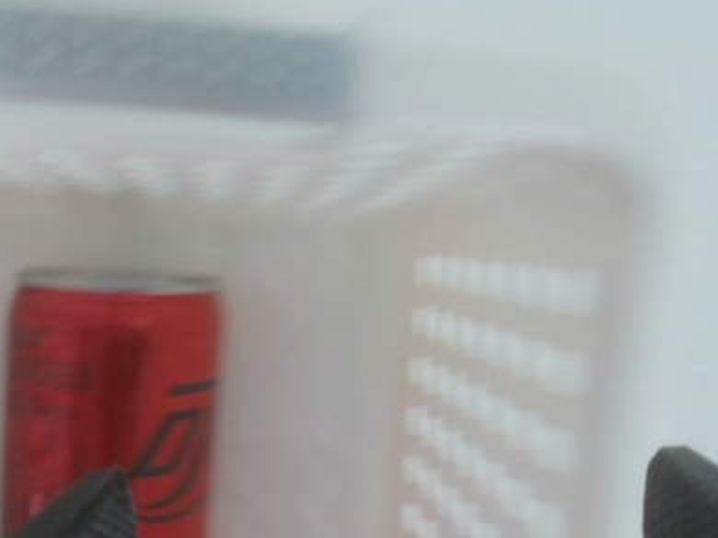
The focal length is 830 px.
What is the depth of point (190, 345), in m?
0.22
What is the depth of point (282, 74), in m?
0.20
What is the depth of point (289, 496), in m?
0.26
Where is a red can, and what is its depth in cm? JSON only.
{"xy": [115, 439], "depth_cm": 21.3}
